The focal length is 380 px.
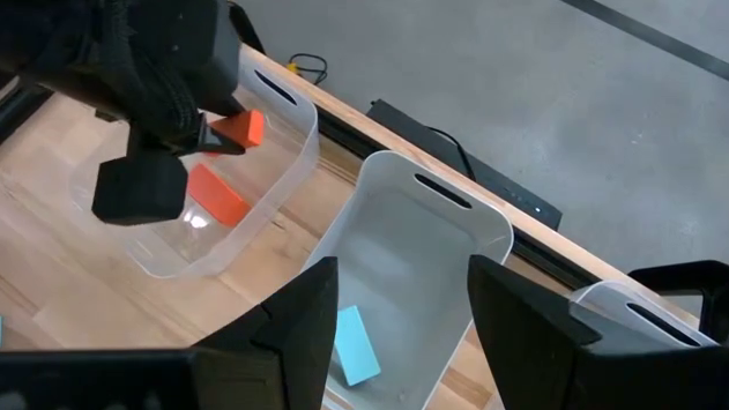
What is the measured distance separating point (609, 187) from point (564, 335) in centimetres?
148.0

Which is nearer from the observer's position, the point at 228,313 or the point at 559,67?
the point at 228,313

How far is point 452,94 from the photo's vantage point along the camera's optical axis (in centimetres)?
142.0

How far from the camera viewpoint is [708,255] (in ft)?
3.95

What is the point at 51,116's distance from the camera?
1.445ft

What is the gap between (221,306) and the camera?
370 mm

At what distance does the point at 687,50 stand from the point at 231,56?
1.88 meters

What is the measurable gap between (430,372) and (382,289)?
0.09 m

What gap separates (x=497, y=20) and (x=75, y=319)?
1.66 m

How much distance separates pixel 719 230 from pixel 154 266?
1648mm

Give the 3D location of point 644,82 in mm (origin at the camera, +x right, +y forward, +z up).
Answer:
(1074, 1403, 470)

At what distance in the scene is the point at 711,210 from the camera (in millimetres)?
1249

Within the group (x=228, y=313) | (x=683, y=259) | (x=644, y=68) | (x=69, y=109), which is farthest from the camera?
(x=644, y=68)

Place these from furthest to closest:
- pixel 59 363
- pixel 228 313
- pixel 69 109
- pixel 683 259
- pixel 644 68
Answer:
pixel 644 68, pixel 683 259, pixel 69 109, pixel 228 313, pixel 59 363

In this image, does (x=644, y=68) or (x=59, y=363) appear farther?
(x=644, y=68)

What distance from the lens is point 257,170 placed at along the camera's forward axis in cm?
41.2

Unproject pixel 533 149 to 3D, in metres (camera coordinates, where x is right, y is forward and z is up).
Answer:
(0.611, 1.340, 0.201)

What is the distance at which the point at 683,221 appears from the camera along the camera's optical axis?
1.24 m

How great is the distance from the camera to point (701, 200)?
125.9cm

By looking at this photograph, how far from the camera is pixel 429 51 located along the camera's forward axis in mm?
1483

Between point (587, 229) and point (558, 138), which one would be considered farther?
point (558, 138)

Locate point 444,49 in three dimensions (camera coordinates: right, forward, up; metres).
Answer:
(0.318, 1.482, 0.620)

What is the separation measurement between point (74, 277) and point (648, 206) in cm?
155.2
